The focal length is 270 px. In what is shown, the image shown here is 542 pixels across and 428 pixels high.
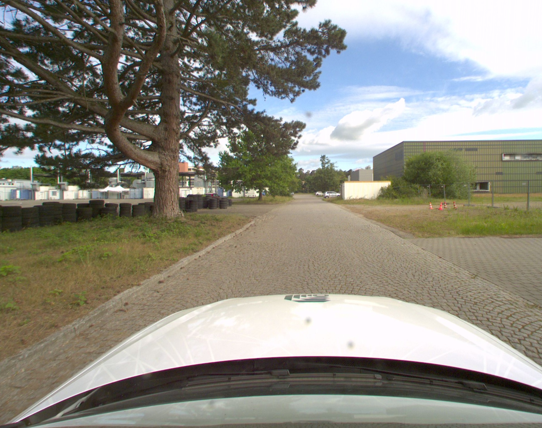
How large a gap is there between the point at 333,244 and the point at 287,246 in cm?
136

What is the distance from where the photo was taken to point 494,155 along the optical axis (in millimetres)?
44308

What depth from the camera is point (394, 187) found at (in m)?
33.5

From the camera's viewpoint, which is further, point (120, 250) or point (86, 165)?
point (86, 165)

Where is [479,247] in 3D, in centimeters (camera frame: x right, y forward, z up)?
(550, 665, -88)

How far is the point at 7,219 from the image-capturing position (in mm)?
11801

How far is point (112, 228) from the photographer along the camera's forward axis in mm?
10018

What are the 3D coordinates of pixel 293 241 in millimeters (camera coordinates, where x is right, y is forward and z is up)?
(733, 8250, -810)

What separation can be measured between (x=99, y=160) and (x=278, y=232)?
28.1ft

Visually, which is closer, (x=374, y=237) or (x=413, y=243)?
(x=413, y=243)

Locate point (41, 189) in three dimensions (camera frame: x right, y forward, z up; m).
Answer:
(-60.47, 80.27, 6.91)

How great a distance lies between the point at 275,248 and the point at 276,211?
49.0 ft

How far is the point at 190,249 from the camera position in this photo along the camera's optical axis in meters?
7.31

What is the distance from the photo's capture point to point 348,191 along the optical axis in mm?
34824

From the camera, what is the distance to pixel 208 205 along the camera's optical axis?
86.3ft

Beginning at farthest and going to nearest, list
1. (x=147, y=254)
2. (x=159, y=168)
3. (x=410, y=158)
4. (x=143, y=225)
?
(x=410, y=158) → (x=159, y=168) → (x=143, y=225) → (x=147, y=254)

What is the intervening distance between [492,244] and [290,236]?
5937 mm

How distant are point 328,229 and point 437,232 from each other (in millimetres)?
3982

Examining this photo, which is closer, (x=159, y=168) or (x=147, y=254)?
(x=147, y=254)

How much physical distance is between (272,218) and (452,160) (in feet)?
94.0

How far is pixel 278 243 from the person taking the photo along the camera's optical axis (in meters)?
8.15

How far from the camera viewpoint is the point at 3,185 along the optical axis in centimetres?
7946

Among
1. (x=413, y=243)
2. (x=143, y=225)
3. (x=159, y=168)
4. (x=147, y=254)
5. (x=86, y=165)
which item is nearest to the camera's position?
(x=147, y=254)
